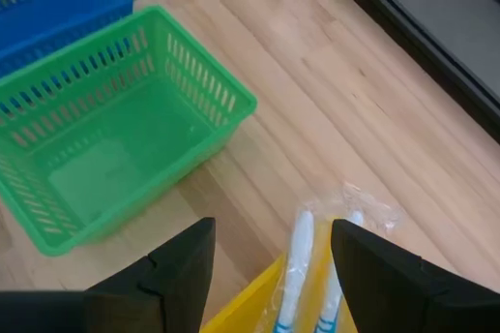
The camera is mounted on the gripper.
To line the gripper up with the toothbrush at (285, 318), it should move 0.8 cm to the right and 7.3 cm down.
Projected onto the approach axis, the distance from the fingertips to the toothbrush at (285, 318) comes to 3.3 cm.
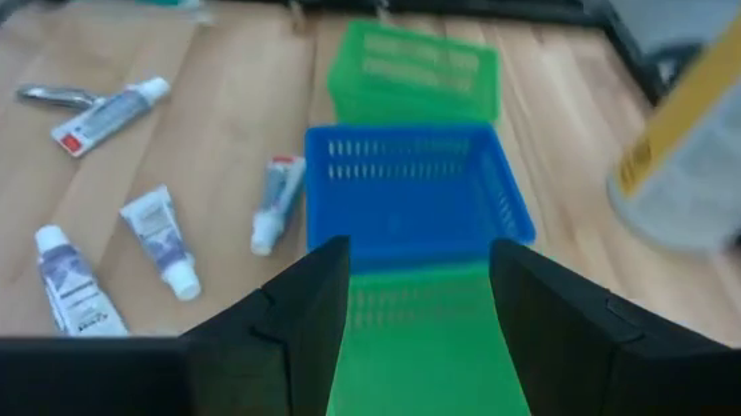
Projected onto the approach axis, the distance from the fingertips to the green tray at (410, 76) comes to 37.6 cm.
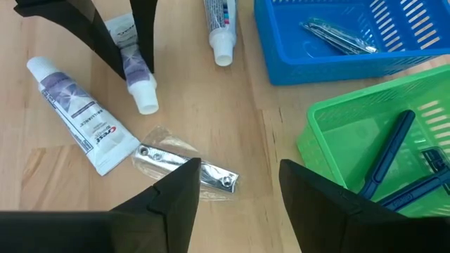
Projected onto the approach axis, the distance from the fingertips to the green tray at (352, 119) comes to 8.7 cm.
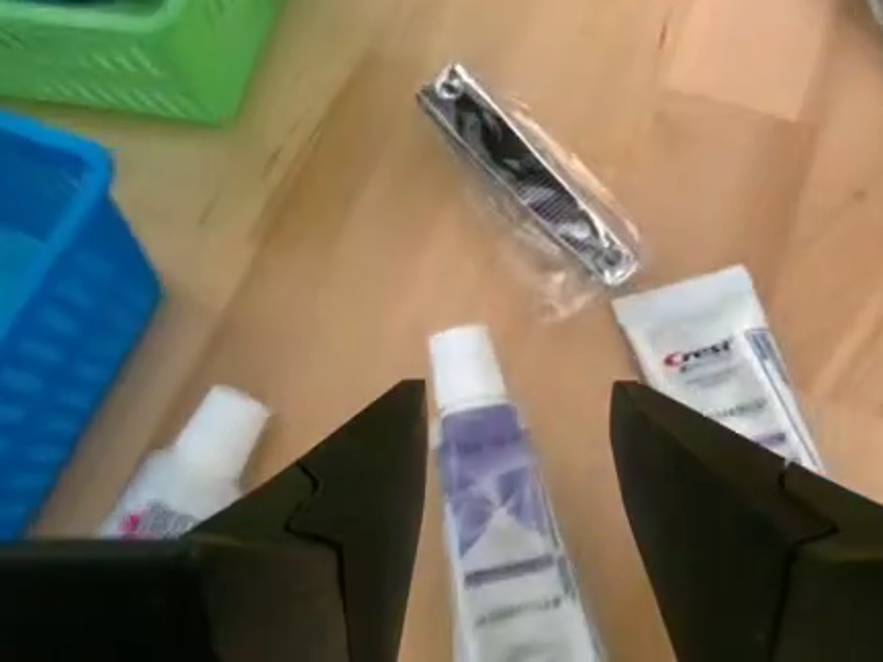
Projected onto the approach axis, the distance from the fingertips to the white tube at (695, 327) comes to 5.8 cm.
